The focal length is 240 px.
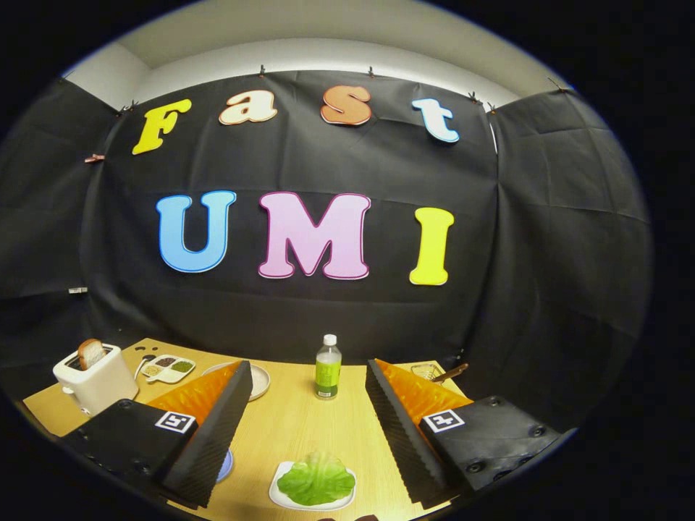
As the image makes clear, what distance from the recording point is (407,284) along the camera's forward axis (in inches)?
31.59

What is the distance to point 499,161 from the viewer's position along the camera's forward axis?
0.838 m

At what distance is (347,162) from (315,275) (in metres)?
0.457

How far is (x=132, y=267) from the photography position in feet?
2.195

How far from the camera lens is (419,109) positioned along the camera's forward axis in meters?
0.790

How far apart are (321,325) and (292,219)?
16.32 inches

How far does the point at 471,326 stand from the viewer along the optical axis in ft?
2.843

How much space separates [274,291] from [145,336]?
2.187 ft

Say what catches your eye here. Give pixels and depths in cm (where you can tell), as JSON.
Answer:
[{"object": "white toaster", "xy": [95, 377]}, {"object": "small white tray", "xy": [279, 493]}, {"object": "round plate", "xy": [259, 380], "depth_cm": 56.7}, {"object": "green label", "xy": [327, 368], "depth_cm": 49.5}, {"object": "white divided condiment dish", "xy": [168, 367], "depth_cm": 49.7}, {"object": "wooden-handled utensil", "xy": [439, 373]}]

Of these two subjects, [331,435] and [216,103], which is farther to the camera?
[216,103]

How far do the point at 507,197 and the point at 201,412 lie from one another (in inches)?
44.54

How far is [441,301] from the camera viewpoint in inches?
32.50

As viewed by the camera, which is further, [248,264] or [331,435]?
[248,264]

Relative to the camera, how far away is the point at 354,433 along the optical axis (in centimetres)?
37.9

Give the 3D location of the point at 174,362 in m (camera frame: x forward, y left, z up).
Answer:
(0.544, 0.542, -0.375)

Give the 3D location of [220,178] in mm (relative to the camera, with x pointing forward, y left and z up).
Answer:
(701, 433, 339)

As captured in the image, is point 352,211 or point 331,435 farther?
point 352,211

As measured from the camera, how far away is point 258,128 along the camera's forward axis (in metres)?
0.706
